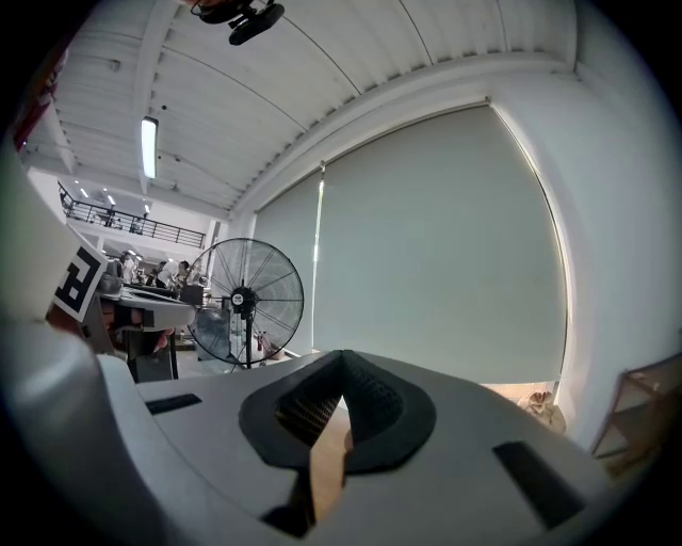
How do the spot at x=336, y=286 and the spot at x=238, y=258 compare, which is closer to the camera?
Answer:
The spot at x=238, y=258
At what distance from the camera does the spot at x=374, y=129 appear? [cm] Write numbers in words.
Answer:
One hundred eighteen centimetres
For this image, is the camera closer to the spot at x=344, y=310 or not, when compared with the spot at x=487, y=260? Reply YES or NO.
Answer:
NO
